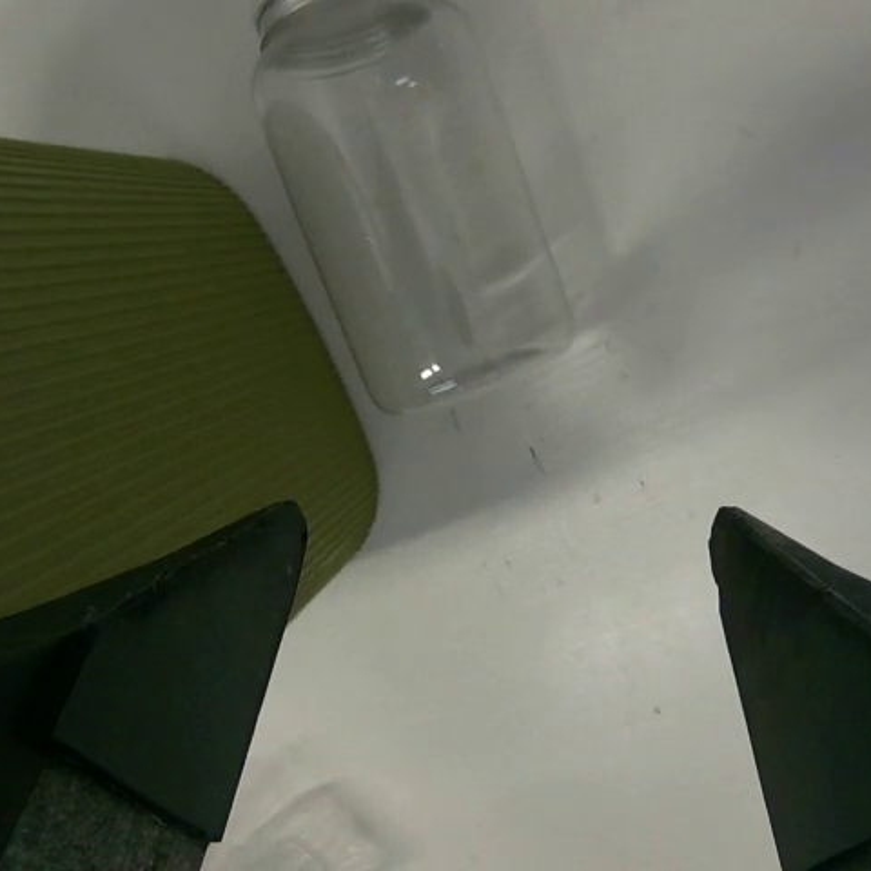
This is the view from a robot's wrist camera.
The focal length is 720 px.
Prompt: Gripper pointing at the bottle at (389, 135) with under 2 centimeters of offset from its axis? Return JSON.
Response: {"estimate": false}

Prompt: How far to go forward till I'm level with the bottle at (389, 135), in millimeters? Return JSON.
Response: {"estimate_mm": 165}

